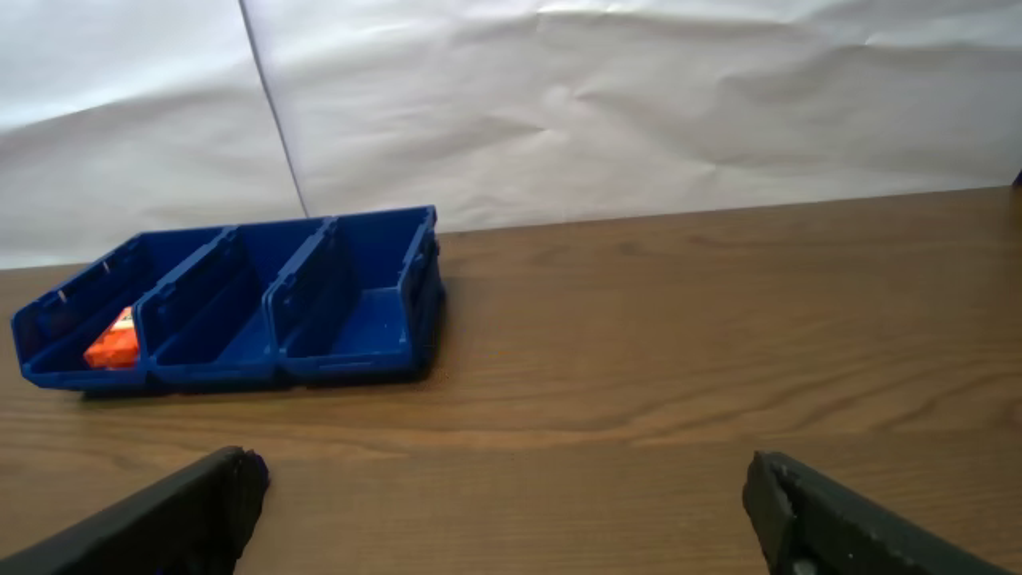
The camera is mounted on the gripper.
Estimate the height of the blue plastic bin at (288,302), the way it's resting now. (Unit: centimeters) 8.2 cm.
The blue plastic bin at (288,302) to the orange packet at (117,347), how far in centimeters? 14.6 cm.
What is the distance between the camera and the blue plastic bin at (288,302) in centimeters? 38.3 cm.
